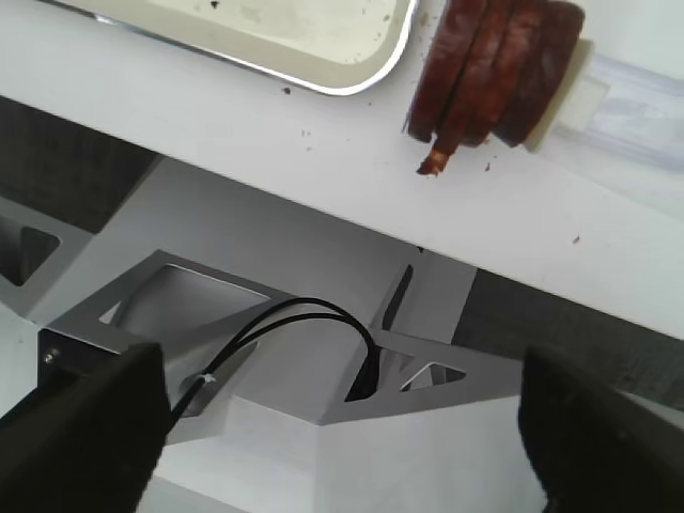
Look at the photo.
Estimate the distance that separates the meat patties @ (498, 71) and the surface at (584, 95). Answer: 3.7 cm
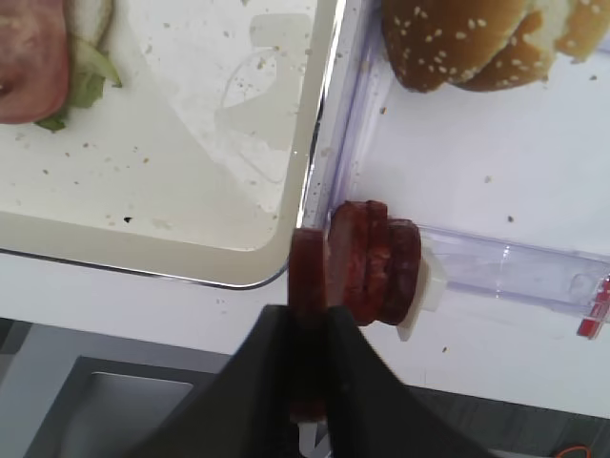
Estimate the distance that separates the meat patties @ (307, 287) and the tray @ (239, 268). Answer: 14.5 cm
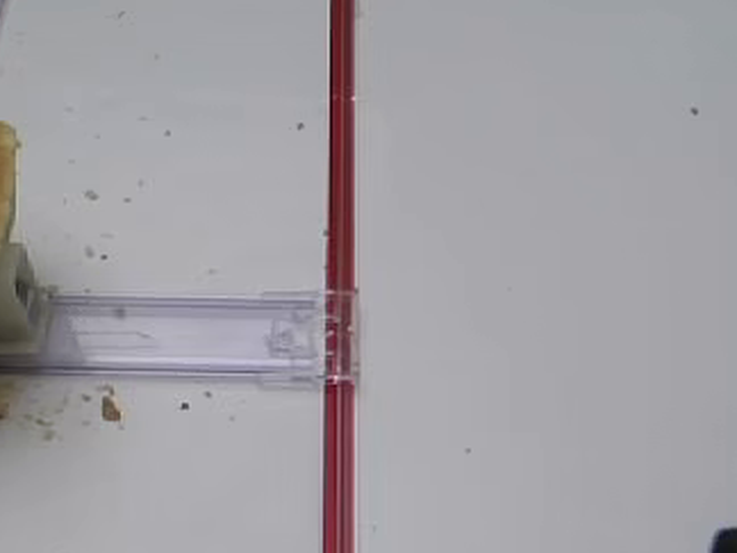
Estimate the distance that separates the surface at (610, 303) and the red strip @ (335, 365). Answer: 10.9 cm
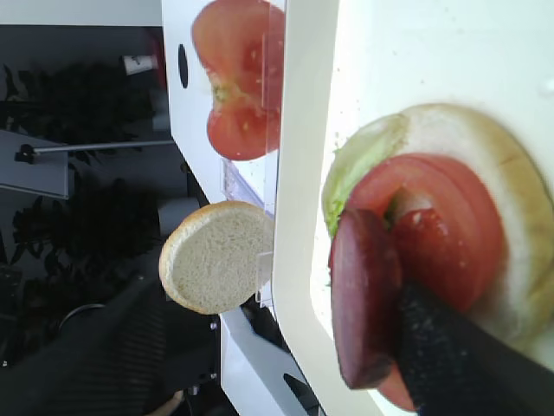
Estimate the distance that separates the patty @ (363, 302) and the surface at (244, 167). Answer: 28.2 cm
